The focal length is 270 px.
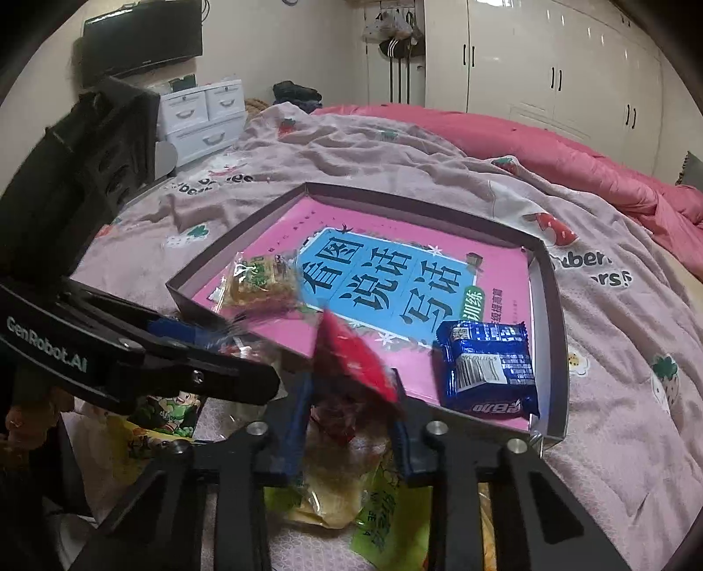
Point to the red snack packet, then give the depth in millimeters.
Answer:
(353, 361), 88 millimeters

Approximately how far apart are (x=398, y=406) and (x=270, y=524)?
3.89 inches

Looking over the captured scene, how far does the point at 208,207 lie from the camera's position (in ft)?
1.061

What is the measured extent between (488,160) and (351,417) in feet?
1.821

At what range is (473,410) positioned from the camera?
0.138 meters

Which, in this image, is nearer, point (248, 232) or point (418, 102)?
point (248, 232)

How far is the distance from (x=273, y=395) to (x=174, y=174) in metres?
1.412

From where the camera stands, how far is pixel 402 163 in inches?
17.05

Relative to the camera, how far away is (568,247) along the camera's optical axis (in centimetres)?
24.4

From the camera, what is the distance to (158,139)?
2.941ft

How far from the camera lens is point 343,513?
0.301ft

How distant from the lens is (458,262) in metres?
0.248

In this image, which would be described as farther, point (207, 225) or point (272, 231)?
point (207, 225)

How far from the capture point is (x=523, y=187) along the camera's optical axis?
1.129ft

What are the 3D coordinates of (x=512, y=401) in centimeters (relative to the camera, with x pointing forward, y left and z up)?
(13.0, -9.7, -5.5)

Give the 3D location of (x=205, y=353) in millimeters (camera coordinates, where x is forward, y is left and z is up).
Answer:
(90, 53, -17)

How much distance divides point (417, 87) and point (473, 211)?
3041 millimetres

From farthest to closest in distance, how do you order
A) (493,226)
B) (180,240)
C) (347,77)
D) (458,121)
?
1. (347,77)
2. (458,121)
3. (180,240)
4. (493,226)
